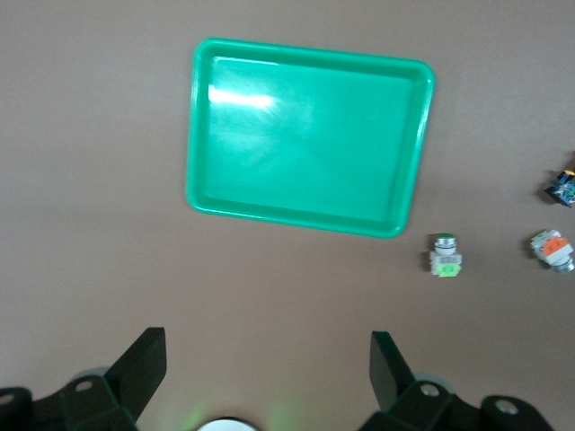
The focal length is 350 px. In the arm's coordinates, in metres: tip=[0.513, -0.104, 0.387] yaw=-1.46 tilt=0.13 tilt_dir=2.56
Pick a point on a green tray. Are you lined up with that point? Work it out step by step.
Green tray: at (306, 136)
Going straight down, the gripper lands at: (303, 213)
Error right in the image: about 0.007 m
Error up in the image: about 0.116 m
Image right, in the arm's axes = (cos(yaw), sin(yaw)) = (cos(-1.46), sin(-1.46)) = (0.111, -0.994)
Image up, in the arm's axes = (-sin(yaw), cos(yaw)) = (0.994, 0.111)
Move = error right * image right + error up * image up = 0.007 * (0.111, -0.994) + 0.116 * (0.994, 0.111) = (0.116, 0.006) m
New position = tip + move = (0.513, -0.104) + (0.116, 0.006) = (0.629, -0.098) m
Length of the move = sqrt(0.116^2 + 0.006^2) = 0.116 m
Lined up (within 0.02 m)? 0.116 >= 0.02, so no
